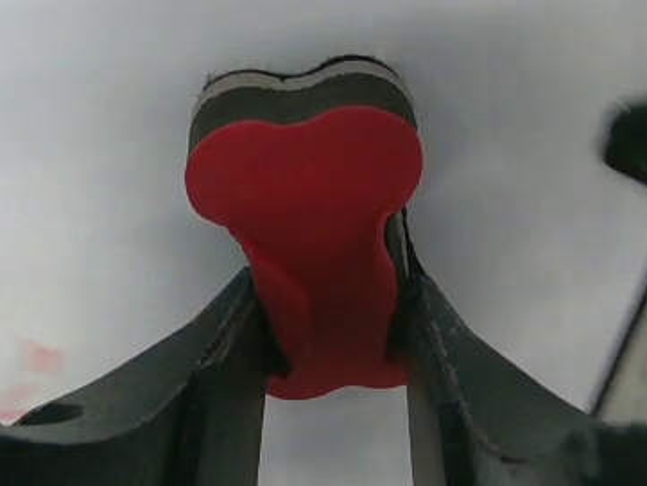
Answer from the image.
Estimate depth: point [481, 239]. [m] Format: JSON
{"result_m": 0.162}

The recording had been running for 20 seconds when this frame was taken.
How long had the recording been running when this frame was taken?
20 seconds

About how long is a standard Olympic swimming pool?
A standard Olympic swimming pool is 50 metres long.

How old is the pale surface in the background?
The photo doesn't show how old the surface is, so I can't tell.

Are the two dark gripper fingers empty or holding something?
Holding something

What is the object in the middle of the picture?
It looks like a red foam eraser shaped like a bone or bow, with grey layers underneath.

